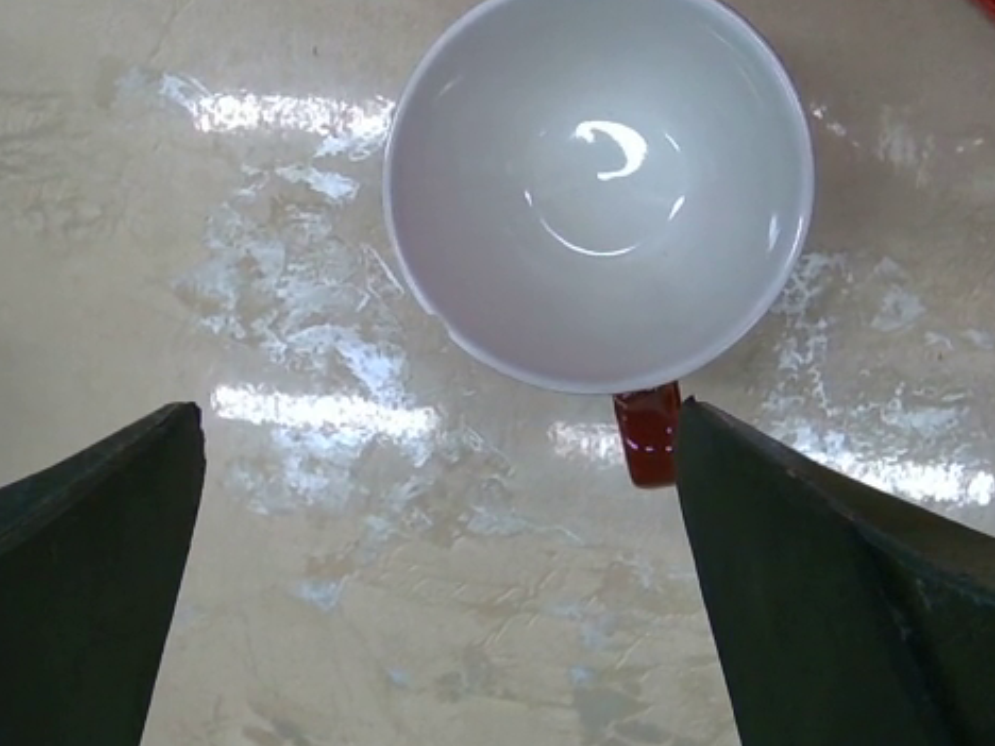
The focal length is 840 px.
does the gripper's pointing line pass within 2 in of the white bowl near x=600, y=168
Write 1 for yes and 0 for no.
0

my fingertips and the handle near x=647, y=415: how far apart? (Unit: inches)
The fingertips are 4.0 in from the handle near x=647, y=415.

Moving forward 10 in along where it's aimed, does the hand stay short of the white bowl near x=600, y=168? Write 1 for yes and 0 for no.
0

